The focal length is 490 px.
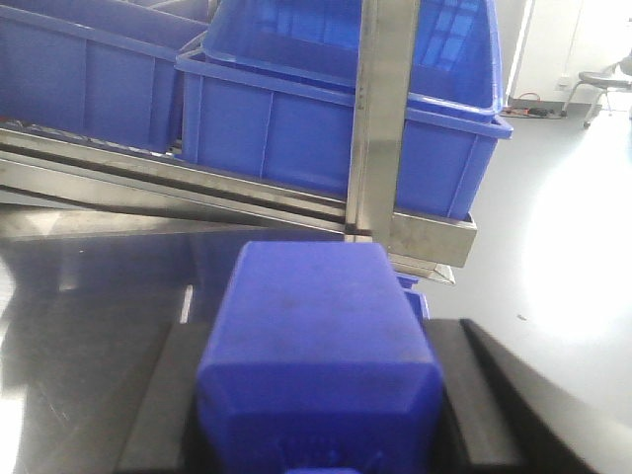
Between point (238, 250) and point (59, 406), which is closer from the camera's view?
point (59, 406)

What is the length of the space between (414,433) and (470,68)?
0.881m

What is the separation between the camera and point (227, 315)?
0.313 ft

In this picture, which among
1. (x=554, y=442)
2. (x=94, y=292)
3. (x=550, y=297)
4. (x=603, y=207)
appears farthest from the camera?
(x=603, y=207)

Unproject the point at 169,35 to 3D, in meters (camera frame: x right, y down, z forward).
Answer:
(-0.250, -0.319, 0.845)

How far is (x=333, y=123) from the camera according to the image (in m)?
0.702

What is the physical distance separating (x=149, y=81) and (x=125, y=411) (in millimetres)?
748

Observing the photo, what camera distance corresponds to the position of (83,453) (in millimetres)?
72

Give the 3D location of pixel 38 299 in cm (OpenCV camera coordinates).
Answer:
(-28.1, 8.0, 50.1)

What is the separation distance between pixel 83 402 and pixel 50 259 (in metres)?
0.253

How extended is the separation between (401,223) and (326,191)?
122 mm

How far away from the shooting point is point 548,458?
0.220 ft

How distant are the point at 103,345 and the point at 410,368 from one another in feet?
1.400

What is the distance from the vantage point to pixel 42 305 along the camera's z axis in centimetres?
49.3

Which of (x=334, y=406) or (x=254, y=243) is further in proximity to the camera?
(x=254, y=243)

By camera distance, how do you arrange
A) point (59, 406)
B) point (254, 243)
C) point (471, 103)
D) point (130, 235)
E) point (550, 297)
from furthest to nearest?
point (550, 297)
point (471, 103)
point (130, 235)
point (59, 406)
point (254, 243)

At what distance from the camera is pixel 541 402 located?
8.0 centimetres

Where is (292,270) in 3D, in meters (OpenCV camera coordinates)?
(-0.005, 0.012, 0.118)

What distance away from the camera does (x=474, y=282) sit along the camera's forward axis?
75.40 inches

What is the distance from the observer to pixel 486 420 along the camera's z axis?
0.083 m

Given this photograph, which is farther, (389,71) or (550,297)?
(550,297)

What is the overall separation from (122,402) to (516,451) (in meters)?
0.064

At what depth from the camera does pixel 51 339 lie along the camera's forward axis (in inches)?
17.61
